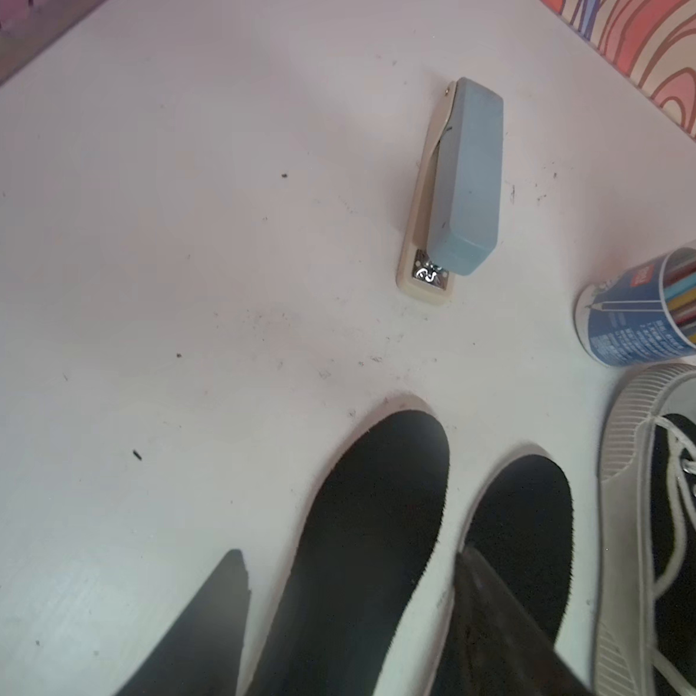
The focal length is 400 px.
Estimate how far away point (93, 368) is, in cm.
21.6
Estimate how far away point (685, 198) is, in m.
0.39
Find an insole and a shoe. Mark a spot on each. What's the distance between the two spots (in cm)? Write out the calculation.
Insole: pixel (370, 528), depth ≈ 23.7 cm
Shoe: pixel (693, 610), depth ≈ 22.6 cm
Gap in the image plane ≈ 18.8 cm
Depth gap = 23.7 - 22.6 = 1.1 cm
Straight-line distance = √(gap in the image plane² + depth gap²) = √(18.8² + 1.1²) = 18.8 cm
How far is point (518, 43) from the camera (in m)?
0.37
